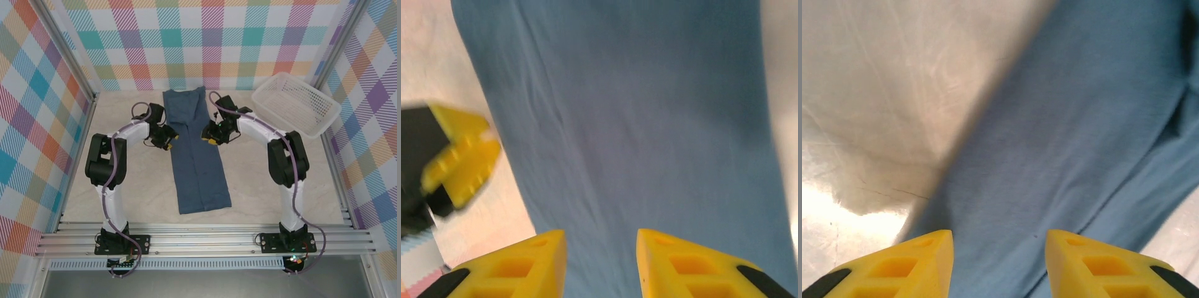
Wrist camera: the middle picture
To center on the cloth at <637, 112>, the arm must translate right.
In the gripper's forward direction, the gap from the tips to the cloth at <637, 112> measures 7.7 centimeters.
